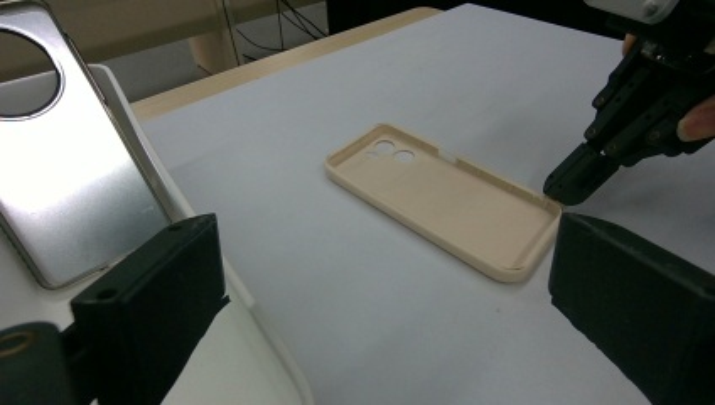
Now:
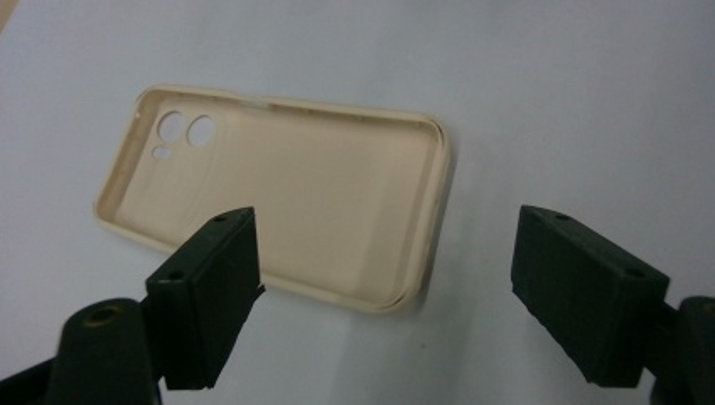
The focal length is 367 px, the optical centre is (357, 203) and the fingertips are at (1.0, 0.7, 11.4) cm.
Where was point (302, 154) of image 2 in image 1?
[465, 191]
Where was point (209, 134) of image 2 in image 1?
[408, 160]
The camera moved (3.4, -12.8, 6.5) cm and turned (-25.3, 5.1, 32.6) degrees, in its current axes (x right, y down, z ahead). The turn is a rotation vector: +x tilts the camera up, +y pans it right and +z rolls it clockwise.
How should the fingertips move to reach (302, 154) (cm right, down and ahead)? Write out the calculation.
In image 1: (465, 191)
Lens distortion: small
Corrected for the turn = (465, 191) rotated by (25.3, -5.1, -32.6) degrees = (369, -32)
Shift in y = -32 - 154 = -186 px
Pixels from centre = -32 - 203 = -235 px
Depth = (focal length * move down - pixels from centre * move ahead) / shift = (367 * (-12.8) - (-235) * 6.5) / (-186) = (-4697.6 - (-1527.5)) / (-186) = -3170.1 / (-186) = 17.0 cm
Right of the camera = (x - centre x) * depth / focal length = (302 - 357) * 17.0 / 367 = -2.5 cm
Down from the camera = (y - centre y) * depth / focal length = (154 - 203) * 17.0 / 367 = -2.3 cm
Offset = (right, down, depth) - fingertips = (-2.5, -2.3, 17.0) - (1.0, 0.7, 11.4) = (-3.5, -3.0, 5.6) cm
Between the fingers? no
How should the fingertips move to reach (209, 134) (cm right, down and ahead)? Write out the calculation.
In image 1: (408, 160)
Lens distortion: small
Corrected for the turn = (408, 160) rotated by (25.3, -5.1, -32.6) degrees = (295, -32)
Shift in y = -32 - 134 = -166 px
Pixels from centre = -32 - 203 = -235 px
Depth = (focal length * move down - pixels from centre * move ahead) / shift = (367 * (-12.8) - (-235) * 6.5) / (-166) = (-4697.6 - (-1527.5)) / (-166) = -3170.1 / (-166) = 19.1 cm
Right of the camera = (x - centre x) * depth / focal length = (209 - 357) * 19.1 / 367 = -7.7 cm
Down from the camera = (y - centre y) * depth / focal length = (134 - 203) * 19.1 / 367 = -3.6 cm
Offset = (right, down, depth) - fingertips = (-7.7, -3.6, 19.1) - (1.0, 0.7, 11.4) = (-8.7, -4.3, 7.7) cm
Between the fingers? no
